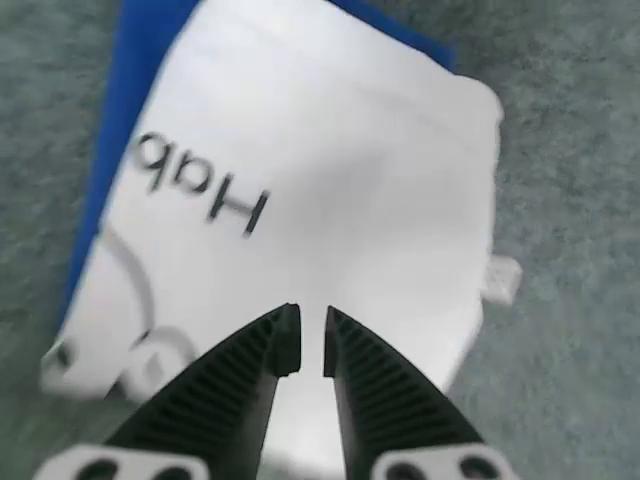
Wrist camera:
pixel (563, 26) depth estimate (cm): 23
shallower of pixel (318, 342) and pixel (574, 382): pixel (318, 342)
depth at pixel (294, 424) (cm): 23
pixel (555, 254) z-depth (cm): 25
